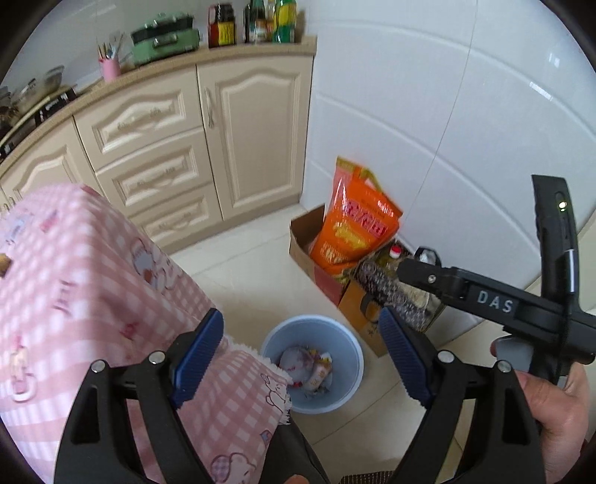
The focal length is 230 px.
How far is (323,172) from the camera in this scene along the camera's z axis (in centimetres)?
89.4

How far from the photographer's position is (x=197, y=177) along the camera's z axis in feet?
2.44

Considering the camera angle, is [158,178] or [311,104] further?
[311,104]

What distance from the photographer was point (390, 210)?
2.155 ft

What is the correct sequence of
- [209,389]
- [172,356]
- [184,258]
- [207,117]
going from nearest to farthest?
[172,356] < [209,389] < [207,117] < [184,258]

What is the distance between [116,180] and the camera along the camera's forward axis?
54.6cm

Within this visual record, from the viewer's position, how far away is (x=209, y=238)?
1.01m

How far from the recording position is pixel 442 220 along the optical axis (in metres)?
0.52

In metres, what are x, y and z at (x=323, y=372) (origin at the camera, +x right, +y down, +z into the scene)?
(0.070, 0.380, 0.634)

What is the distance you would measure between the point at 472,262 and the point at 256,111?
81.3 cm

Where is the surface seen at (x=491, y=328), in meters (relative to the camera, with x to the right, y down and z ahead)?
(0.560, 0.232, 0.471)

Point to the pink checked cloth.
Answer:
(73, 298)

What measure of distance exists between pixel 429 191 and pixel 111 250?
0.64 m

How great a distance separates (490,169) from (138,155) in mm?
948

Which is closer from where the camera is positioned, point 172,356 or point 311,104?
point 172,356

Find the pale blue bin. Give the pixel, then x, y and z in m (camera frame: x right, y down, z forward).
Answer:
[349, 375], at (0.130, 0.332, 0.529)

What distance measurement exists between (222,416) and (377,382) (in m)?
0.70

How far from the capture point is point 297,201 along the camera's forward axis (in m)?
1.16

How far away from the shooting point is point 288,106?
725 mm
